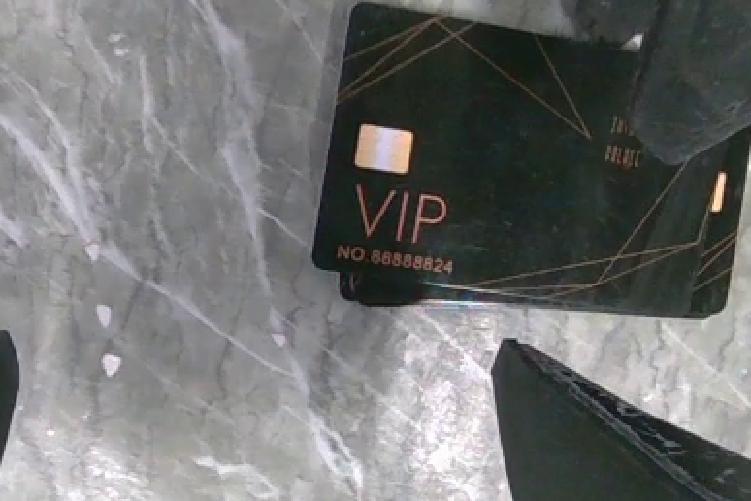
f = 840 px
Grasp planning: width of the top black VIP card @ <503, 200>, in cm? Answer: Approximately 5.6 centimetres
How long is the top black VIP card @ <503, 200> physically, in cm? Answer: Approximately 8.9 centimetres
